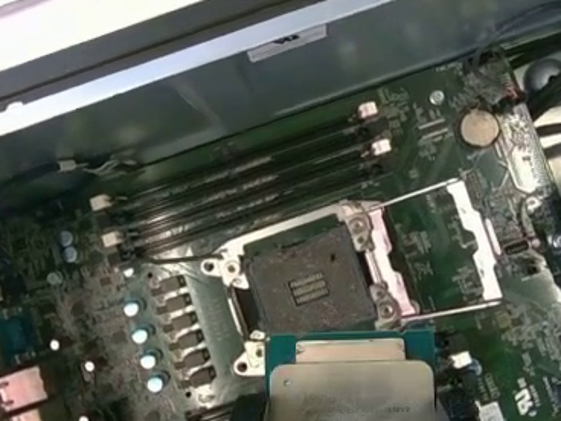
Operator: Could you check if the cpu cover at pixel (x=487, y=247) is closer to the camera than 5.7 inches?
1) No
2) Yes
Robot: 1) No
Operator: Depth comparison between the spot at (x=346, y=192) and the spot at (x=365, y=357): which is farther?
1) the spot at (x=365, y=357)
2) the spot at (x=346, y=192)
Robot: 2) the spot at (x=346, y=192)
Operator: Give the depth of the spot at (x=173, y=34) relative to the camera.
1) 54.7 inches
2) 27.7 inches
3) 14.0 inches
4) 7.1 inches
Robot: 4) 7.1 inches
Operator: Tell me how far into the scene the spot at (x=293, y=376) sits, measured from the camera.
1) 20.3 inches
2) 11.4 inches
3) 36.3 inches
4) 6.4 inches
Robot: 4) 6.4 inches
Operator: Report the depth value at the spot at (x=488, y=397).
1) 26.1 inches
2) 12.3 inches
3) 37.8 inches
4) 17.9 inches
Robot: 2) 12.3 inches
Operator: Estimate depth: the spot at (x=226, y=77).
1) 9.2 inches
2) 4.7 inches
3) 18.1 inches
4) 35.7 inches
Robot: 1) 9.2 inches
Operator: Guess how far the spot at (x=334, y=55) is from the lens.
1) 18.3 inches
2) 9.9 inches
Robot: 2) 9.9 inches
